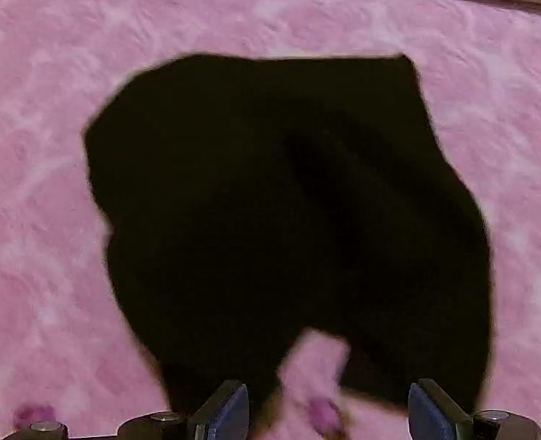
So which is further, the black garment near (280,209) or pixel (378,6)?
pixel (378,6)
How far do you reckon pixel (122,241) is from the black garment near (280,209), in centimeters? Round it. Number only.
17
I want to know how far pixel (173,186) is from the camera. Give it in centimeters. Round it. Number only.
58
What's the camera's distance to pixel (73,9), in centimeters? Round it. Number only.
90
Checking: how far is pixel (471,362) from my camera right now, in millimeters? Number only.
433
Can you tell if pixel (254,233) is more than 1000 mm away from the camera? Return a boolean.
False
